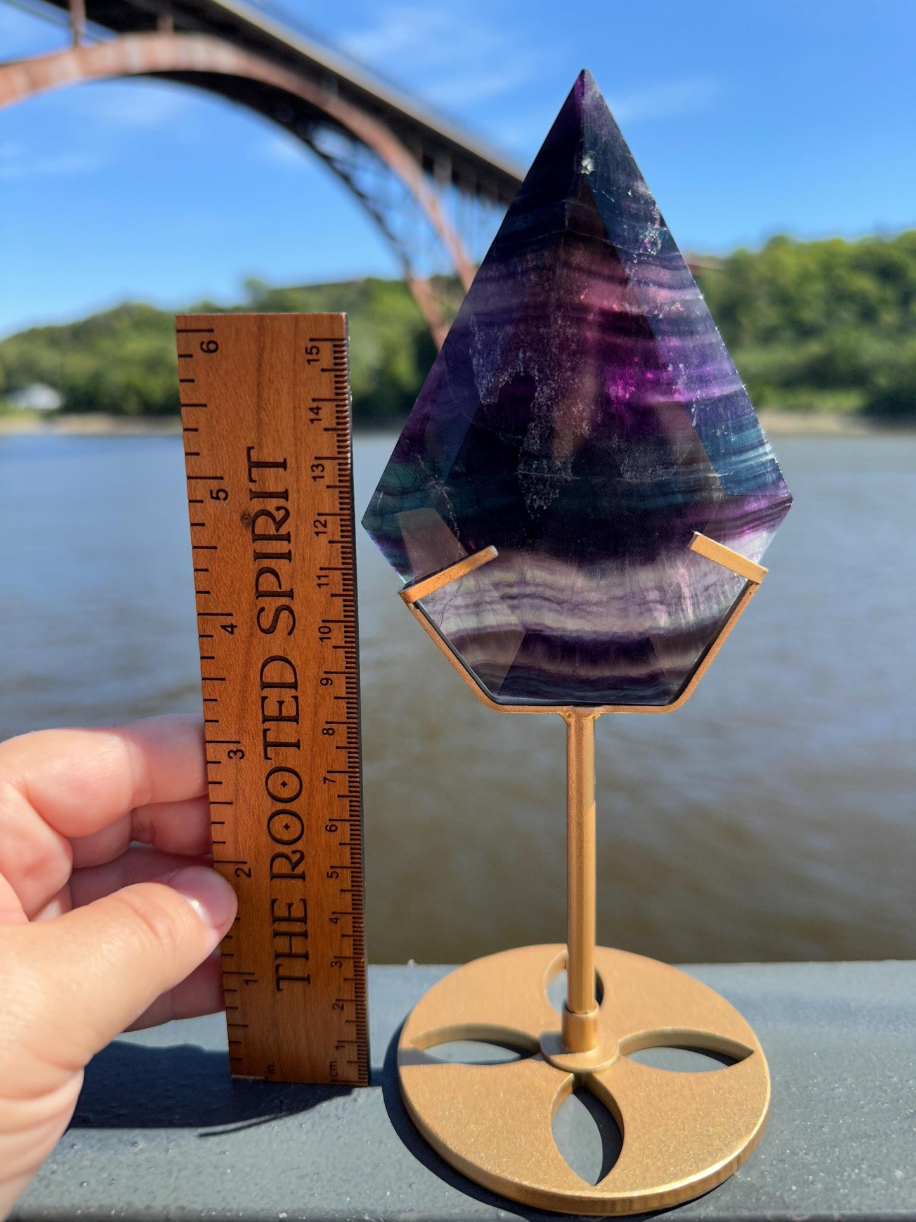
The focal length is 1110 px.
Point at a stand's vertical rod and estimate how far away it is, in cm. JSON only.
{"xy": [580, 883], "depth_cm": 23.1}
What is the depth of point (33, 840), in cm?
22.7
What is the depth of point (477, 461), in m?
0.207
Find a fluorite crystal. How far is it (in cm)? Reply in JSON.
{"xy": [582, 444], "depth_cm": 20.3}
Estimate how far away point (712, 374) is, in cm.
20.5
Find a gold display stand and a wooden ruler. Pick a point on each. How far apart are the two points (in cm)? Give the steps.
Gold display stand: at (589, 1033), depth: about 23.8 cm
Wooden ruler: at (280, 681), depth: about 23.0 cm
Offset across the image: about 9.9 cm
Depth offset = 23.8 - 23.0 = 0.8 cm
Straight-line distance = sqrt(offset across the image^2 + depth offset^2) = sqrt(9.9^2 + 0.8^2) = 9.9 cm
